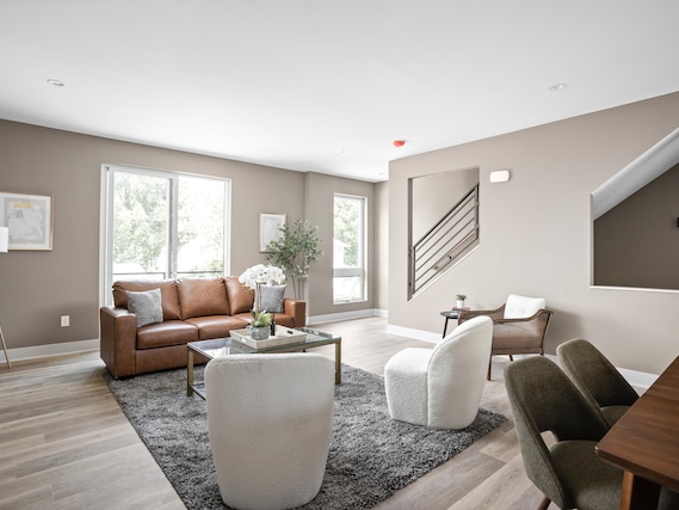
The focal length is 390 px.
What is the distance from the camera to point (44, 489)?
2012mm

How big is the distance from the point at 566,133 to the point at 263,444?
4.26 m

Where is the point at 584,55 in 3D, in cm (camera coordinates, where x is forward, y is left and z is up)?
(290, -181, 148)

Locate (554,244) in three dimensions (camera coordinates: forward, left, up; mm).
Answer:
(4253, -2332, 117)

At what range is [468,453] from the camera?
2.43 meters

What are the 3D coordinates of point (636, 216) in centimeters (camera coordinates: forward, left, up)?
(520, -394, 51)

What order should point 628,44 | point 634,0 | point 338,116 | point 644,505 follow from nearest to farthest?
point 644,505 → point 634,0 → point 628,44 → point 338,116

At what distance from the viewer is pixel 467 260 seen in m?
5.06

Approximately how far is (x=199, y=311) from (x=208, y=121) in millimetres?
2229

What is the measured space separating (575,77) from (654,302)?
2177mm

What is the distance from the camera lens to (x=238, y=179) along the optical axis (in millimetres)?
6119

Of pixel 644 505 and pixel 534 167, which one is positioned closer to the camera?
pixel 644 505

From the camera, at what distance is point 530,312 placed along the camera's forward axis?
4117 mm

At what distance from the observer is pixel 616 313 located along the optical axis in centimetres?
385

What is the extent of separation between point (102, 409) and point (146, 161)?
3.39 metres

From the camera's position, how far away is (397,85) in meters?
3.44

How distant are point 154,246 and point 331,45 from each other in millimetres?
3814

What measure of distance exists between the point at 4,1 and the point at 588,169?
4.90 metres

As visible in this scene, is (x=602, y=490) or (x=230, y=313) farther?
(x=230, y=313)

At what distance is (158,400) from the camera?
317 cm

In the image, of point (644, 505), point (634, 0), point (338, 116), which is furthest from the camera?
point (338, 116)

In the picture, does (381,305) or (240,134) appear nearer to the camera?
(240,134)

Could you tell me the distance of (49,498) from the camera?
6.34ft
